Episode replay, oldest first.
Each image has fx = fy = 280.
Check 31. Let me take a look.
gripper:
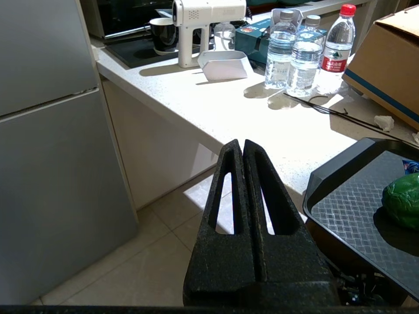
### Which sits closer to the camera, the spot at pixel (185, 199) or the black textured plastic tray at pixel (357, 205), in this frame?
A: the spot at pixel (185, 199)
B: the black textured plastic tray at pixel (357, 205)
B: the black textured plastic tray at pixel (357, 205)

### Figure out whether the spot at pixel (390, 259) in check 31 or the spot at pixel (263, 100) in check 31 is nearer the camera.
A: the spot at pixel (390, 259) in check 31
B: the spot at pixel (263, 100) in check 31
A: the spot at pixel (390, 259) in check 31

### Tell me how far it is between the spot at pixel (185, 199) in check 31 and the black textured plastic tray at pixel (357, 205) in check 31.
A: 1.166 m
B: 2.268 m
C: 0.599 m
A: 1.166 m

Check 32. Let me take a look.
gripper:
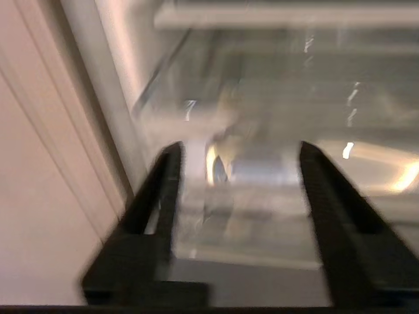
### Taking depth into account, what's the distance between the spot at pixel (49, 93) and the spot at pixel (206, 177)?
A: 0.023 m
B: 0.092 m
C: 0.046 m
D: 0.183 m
D: 0.183 m

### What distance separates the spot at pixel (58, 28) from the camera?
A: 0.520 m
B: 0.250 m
B: 0.250 m

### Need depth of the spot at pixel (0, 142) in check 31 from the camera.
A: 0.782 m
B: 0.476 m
A: 0.782 m

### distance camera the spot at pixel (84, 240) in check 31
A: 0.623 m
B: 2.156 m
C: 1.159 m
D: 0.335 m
C: 1.159 m

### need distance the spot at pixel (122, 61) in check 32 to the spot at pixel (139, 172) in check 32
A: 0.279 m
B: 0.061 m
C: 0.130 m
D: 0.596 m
C: 0.130 m

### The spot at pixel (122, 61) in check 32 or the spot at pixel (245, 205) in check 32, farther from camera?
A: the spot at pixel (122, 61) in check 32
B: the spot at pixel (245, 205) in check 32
B: the spot at pixel (245, 205) in check 32

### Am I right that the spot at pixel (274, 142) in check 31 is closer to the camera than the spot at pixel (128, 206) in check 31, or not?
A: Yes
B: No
A: Yes

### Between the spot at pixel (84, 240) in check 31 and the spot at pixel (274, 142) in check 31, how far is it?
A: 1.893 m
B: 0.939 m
B: 0.939 m

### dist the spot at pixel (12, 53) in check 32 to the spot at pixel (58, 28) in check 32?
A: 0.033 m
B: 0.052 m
B: 0.052 m

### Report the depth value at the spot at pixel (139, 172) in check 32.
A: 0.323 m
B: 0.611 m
A: 0.323 m

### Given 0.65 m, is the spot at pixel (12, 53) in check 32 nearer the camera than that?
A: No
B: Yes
B: Yes

